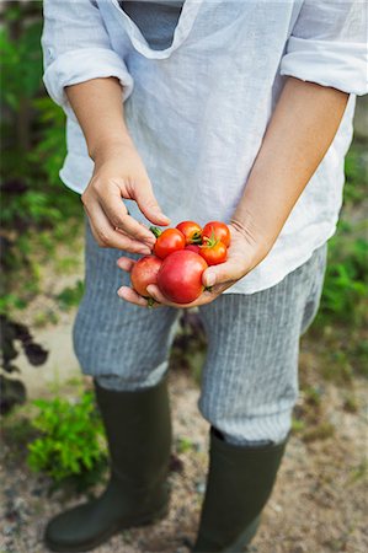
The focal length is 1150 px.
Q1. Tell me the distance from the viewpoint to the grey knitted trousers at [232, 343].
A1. About 185.4 cm

